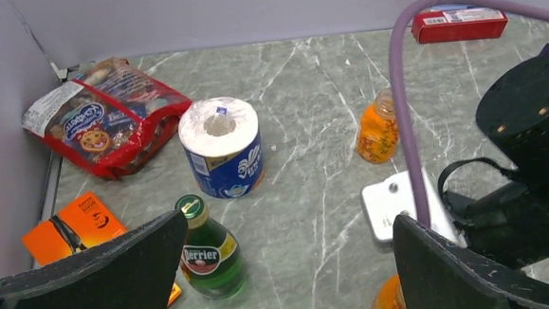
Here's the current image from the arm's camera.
<question>How far forward of the tool tip is the orange bottle seen at (x=377, y=132), along the tool axis? Use inches.</question>
<answer>12.1 inches</answer>
<question>Looking down the gripper's axis, how far ahead of the tips is the toilet-paper roll? Use inches.</question>
<answer>10.0 inches</answer>
<question>Checking alignment with the cap seen at (x=191, y=205): does the arm go left or right?</question>
<answer>Left</answer>
<question>does the gripper need to shift left to line up with the toilet-paper roll
Answer yes or no.</question>
<answer>Yes</answer>
<question>Along the approach axis only, how far from the fingertips to the cap seen at (x=191, y=205)? Use inches.</question>
<answer>4.0 inches</answer>
